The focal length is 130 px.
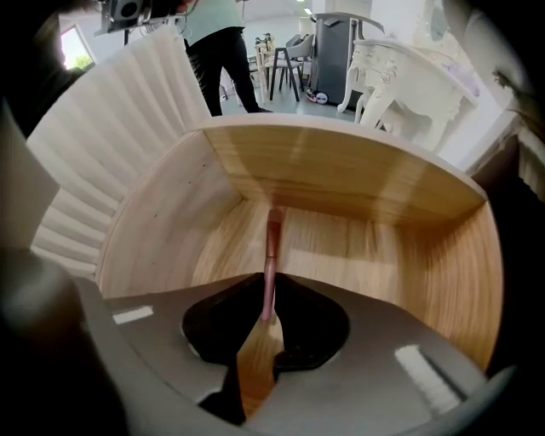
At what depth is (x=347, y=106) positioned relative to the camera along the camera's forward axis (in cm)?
114.5

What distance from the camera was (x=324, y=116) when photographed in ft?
3.589

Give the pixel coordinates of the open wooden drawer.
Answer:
(341, 180)

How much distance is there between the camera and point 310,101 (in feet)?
4.125

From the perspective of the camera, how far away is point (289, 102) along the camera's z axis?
1.279 metres

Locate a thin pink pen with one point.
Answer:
[272, 243]
